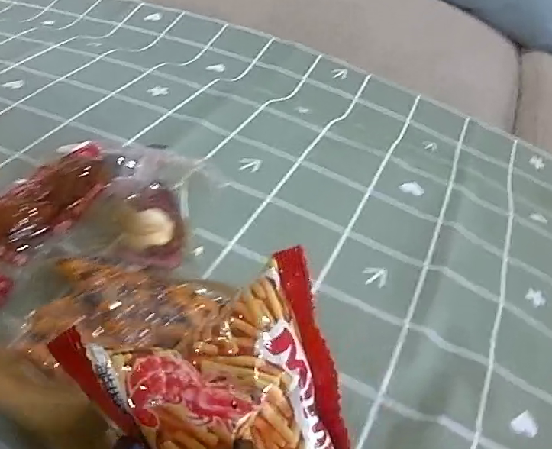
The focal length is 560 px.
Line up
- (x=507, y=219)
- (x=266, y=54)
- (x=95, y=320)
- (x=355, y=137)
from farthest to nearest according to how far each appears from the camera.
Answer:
1. (x=266, y=54)
2. (x=355, y=137)
3. (x=507, y=219)
4. (x=95, y=320)

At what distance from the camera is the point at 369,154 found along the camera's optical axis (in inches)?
15.46

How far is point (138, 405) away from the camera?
0.438 feet

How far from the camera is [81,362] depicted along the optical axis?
0.136m

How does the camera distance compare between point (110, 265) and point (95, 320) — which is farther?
point (110, 265)

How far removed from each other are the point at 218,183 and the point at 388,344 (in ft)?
0.441

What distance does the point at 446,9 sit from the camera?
2.436 ft

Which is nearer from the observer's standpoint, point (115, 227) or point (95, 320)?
point (95, 320)

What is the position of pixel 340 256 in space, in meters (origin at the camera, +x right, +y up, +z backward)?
(0.033, -0.016, -0.299)

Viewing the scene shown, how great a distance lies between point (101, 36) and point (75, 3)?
10.0 cm

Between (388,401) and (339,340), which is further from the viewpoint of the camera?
(339,340)

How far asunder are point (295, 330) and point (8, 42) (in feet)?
1.395

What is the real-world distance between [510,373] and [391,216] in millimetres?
119

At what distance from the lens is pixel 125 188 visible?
0.255 metres

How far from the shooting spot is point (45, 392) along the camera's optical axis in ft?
0.569

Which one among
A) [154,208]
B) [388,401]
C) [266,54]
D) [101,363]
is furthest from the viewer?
[266,54]

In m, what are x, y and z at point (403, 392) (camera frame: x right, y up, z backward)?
(0.056, -0.070, -0.236)

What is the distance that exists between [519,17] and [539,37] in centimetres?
3.9

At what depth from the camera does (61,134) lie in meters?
0.341

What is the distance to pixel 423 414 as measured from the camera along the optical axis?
229mm

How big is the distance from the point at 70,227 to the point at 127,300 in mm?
71

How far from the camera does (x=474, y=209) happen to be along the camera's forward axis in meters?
0.369

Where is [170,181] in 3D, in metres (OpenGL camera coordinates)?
(-0.048, 0.020, -0.261)
